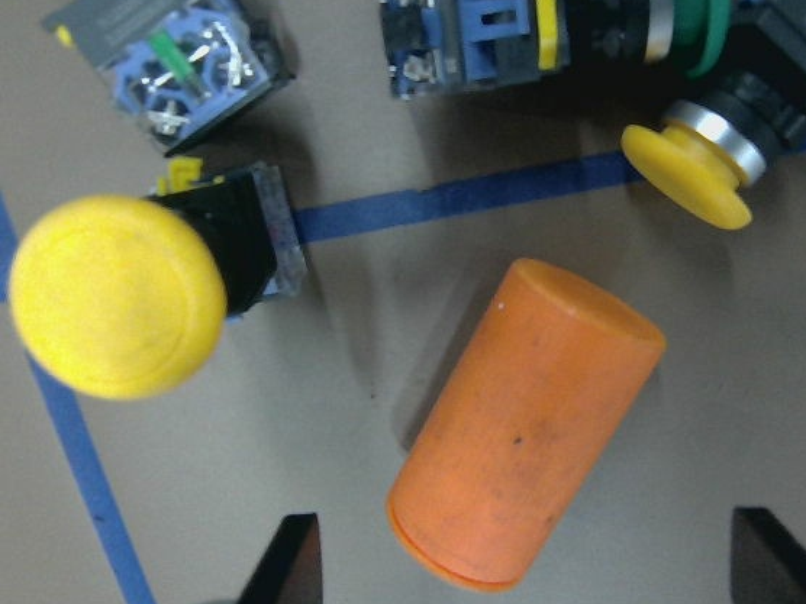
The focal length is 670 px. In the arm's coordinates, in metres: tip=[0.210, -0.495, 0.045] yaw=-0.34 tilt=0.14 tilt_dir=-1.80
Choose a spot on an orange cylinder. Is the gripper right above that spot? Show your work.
Orange cylinder: at (524, 426)
Spot straight below the gripper: (516, 500)
Offset right in the image ~ 0.002 m
Offset up in the image ~ 0.020 m
Image right, in the arm's axes = (cos(yaw), sin(yaw)) = (cos(-0.34), sin(-0.34)) = (0.943, -0.333)
Image up, in the arm's axes = (-sin(yaw), cos(yaw)) = (0.333, 0.943)
Move = offset right * image right + offset up * image up = 0.002 * (0.943, -0.333) + 0.020 * (0.333, 0.943) = (0.009, 0.018) m
New position = tip + move = (0.210, -0.495) + (0.009, 0.018) = (0.219, -0.477) m
Distance to move = sqrt(0.009**2 + 0.018**2) = 0.02012 m
Lined up (within 0.02 m)? 0.02012 >= 0.02, so no
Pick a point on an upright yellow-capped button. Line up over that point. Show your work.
Upright yellow-capped button: at (118, 296)
Spot straight below the gripper: (516, 500)
Offset right in the image ~ -0.072 m
Offset up in the image ~ 0.066 m
Image right, in the arm's axes = (cos(yaw), sin(yaw)) = (cos(-0.34), sin(-0.34)) = (0.943, -0.333)
Image up, in the arm's axes = (-sin(yaw), cos(yaw)) = (0.333, 0.943)
Move = offset right * image right + offset up * image up = -0.072 * (0.943, -0.333) + 0.066 * (0.333, 0.943) = (-0.046, 0.086) m
New position = tip + move = (0.210, -0.495) + (-0.046, 0.086) = (0.164, -0.409) m
Distance to move = sqrt((-0.046)**2 + 0.086**2) = 0.098 m
Lined up already (within 0.02 m)? 0.098 >= 0.02, so no
